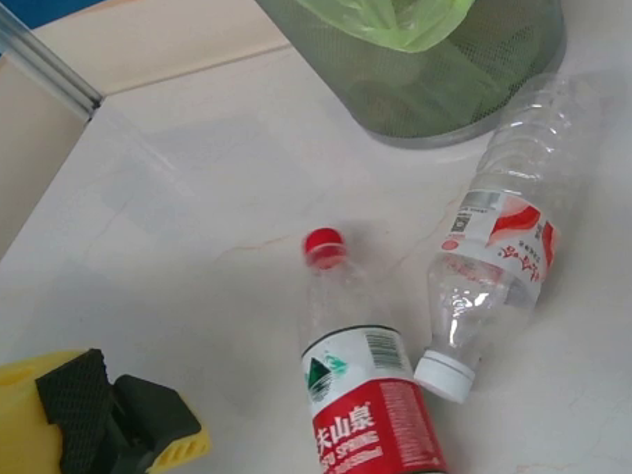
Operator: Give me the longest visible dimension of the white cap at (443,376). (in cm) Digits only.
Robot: 3.0
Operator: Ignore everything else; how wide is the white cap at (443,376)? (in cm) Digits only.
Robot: 2.0
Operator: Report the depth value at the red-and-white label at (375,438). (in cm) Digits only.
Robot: 28.3
